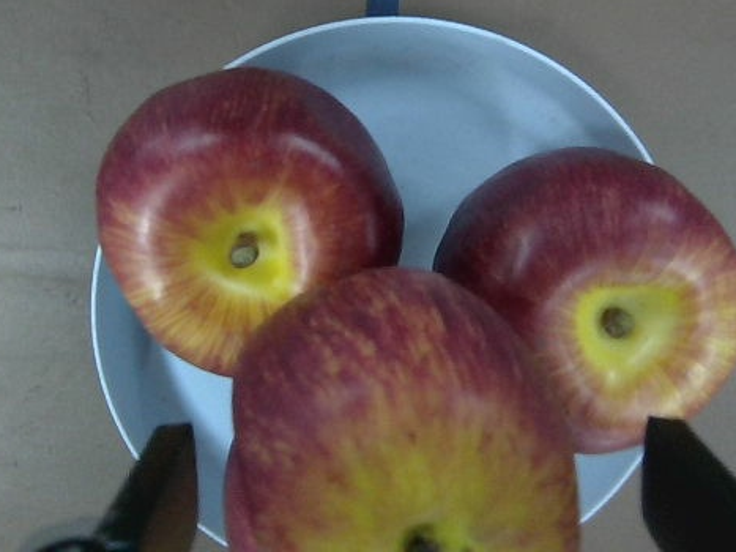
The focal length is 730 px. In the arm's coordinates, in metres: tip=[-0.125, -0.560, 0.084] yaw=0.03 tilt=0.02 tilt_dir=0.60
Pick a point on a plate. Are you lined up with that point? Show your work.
Plate: at (484, 95)
Spot straight below the gripper: (394, 324)
Error right in the image: about 0.028 m
Error up in the image: about 0.076 m
Image right, in the arm's axes = (cos(yaw), sin(yaw)) = (cos(0.03), sin(0.03)) = (1.000, 0.030)
Image up, in the arm's axes = (-sin(yaw), cos(yaw)) = (-0.030, 1.000)
Move = error right * image right + error up * image up = 0.028 * (1.000, 0.030) + 0.076 * (-0.030, 1.000) = (0.026, 0.077) m
Target = tip + move = (-0.125, -0.560) + (0.026, 0.077) = (-0.099, -0.483) m
Distance to move = sqrt(0.026^2 + 0.077^2) = 0.081 m
Lined up (within 0.02 m)? 0.081 >= 0.02, so no
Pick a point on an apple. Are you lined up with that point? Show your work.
Apple: at (404, 426)
Spot straight below the gripper: (394, 324)
Error right in the image: about -0.004 m
Error up in the image: about 0.022 m (measured parallel to the ground, though from here the point appears below the landing spot)
Image right, in the arm's axes = (cos(yaw), sin(yaw)) = (cos(0.03), sin(0.03)) = (1.000, 0.030)
Image up, in the arm's axes = (-sin(yaw), cos(yaw)) = (-0.030, 1.000)
Move = error right * image right + error up * image up = -0.004 * (1.000, 0.030) + 0.022 * (-0.030, 1.000) = (-0.005, 0.022) m
Target = tip + move = (-0.125, -0.560) + (-0.005, 0.022) = (-0.130, -0.538) m
Distance to move = sqrt((-0.005)^2 + 0.022^2) = 0.023 m
Lined up (within 0.02 m)? 0.023 >= 0.02, so no
